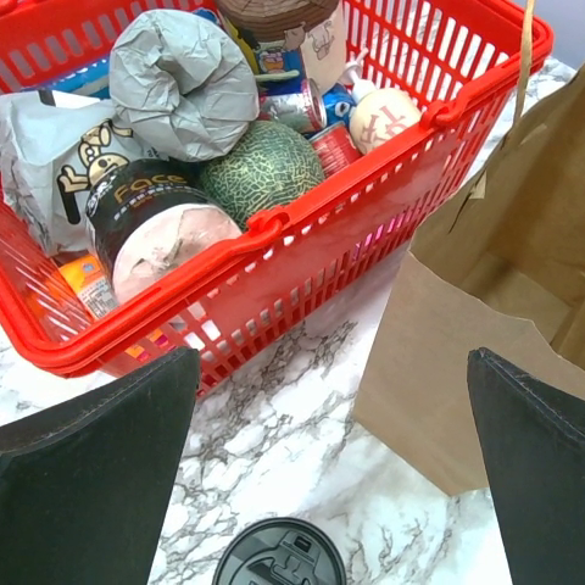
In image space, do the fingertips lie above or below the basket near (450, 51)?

below

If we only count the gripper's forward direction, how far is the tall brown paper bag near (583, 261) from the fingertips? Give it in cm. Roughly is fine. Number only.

25

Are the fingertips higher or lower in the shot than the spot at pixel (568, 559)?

higher

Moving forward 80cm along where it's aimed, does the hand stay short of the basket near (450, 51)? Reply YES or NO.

NO

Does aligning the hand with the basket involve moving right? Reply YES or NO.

YES

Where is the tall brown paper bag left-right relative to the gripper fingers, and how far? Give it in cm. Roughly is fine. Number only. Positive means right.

24

